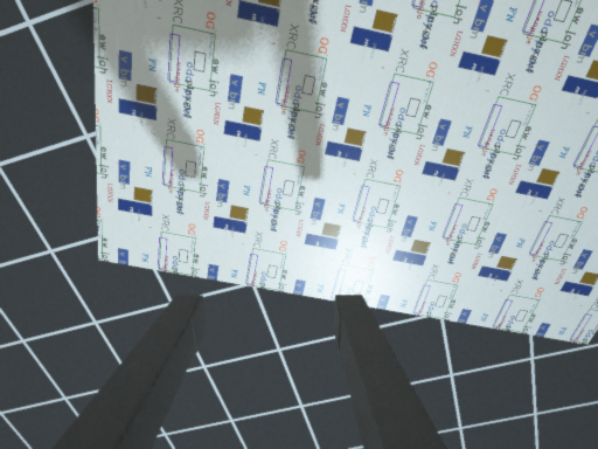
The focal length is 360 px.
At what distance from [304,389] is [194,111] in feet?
0.606

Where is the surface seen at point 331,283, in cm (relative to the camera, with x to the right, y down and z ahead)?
(1.8, 3.4, 20.6)

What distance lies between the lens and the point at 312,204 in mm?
187

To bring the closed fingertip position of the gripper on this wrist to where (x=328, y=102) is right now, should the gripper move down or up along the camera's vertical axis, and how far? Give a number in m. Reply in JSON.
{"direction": "up", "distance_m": 0.090}

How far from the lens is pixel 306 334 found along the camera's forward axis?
8.67 inches

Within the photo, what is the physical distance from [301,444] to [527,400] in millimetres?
158

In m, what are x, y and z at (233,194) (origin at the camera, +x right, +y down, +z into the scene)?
(-0.034, -0.015, 0.186)

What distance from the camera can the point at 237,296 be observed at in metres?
0.210

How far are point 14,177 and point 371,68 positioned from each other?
0.610ft

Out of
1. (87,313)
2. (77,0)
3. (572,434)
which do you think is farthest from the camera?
(572,434)

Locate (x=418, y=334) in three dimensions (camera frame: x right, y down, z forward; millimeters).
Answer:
(74, 68, 220)

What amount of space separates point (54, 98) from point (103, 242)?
7.5 cm

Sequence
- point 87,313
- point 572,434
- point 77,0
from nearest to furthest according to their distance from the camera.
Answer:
point 77,0
point 87,313
point 572,434

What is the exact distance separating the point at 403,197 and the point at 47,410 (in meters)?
0.276

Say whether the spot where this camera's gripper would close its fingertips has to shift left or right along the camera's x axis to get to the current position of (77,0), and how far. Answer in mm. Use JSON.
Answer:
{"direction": "left", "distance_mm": 84}

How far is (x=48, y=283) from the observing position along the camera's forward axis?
20.7 cm

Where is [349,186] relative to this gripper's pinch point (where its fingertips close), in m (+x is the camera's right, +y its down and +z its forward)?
(0.037, -0.052, 0.049)

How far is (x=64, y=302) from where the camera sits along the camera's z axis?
0.212m

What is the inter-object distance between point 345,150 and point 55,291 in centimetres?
18.5

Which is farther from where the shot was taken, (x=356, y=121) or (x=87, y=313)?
(x=87, y=313)

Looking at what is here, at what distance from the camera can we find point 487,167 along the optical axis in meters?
0.179

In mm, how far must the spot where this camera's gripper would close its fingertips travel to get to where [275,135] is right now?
85

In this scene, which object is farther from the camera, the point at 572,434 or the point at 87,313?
the point at 572,434

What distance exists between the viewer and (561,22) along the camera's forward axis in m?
0.155

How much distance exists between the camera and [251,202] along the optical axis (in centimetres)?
18.7

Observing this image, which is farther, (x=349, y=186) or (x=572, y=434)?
(x=572, y=434)

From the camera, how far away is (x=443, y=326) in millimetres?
217
